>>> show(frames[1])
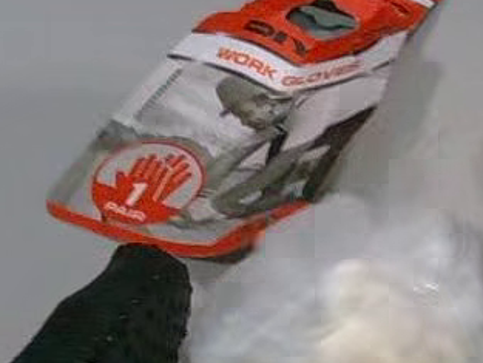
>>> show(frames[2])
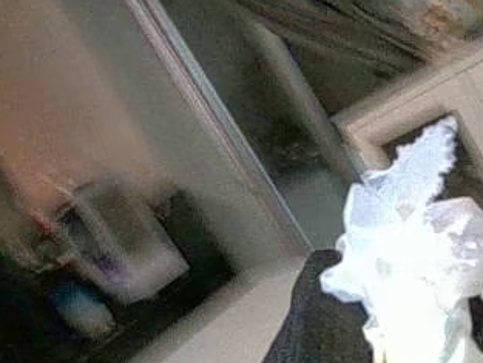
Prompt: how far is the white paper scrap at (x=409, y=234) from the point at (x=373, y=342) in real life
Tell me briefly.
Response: Straight line: 1.6 cm.

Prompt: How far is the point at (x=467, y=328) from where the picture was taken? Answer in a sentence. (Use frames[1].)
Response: I'd say 8.2 cm.

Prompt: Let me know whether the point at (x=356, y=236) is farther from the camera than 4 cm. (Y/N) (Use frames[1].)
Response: Y

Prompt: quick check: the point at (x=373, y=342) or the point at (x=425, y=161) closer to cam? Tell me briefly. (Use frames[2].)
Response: The point at (x=373, y=342), I think.

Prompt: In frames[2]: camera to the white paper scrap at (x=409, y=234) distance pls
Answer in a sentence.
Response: That's 7.7 cm.

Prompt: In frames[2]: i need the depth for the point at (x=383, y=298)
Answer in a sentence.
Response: I'd say 7.2 cm.

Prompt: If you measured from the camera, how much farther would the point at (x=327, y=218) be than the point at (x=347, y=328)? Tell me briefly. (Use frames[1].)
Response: 2.0 cm farther.

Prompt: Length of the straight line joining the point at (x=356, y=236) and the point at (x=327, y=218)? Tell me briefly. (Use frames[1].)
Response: About 0.8 cm.

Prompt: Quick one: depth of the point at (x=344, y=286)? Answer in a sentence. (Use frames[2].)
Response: It's 7.5 cm away.

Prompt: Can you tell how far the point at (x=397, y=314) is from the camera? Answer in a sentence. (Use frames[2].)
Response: It's about 6.9 cm away.

